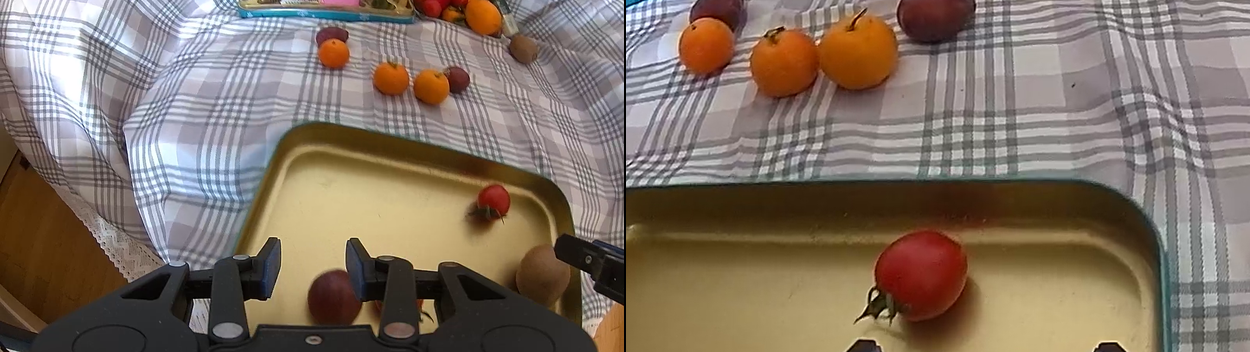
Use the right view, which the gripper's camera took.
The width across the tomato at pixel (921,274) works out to 3.7 cm.
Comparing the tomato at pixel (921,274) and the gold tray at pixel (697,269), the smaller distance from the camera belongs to the tomato.
